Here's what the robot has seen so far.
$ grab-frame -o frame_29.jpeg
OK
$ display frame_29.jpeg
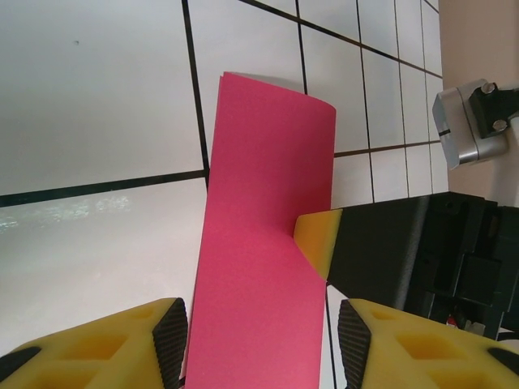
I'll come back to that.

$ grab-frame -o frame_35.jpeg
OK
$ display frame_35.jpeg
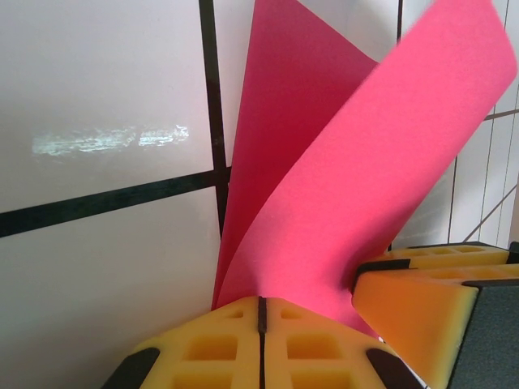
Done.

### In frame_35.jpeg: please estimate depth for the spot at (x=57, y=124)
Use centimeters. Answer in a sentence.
I'd say 5.4 cm.

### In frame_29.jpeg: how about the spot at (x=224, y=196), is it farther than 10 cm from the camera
yes

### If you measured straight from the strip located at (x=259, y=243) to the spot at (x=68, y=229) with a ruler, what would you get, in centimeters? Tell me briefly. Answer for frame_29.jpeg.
Straight line: 10.1 cm.

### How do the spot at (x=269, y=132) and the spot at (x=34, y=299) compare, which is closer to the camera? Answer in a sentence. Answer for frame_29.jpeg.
The spot at (x=34, y=299) is nearer.

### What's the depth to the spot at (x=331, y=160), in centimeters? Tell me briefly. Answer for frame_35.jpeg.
Roughly 9.9 cm from the viewpoint.

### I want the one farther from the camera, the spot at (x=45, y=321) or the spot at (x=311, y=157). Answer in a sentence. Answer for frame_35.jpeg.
The spot at (x=311, y=157) is the more distant one.

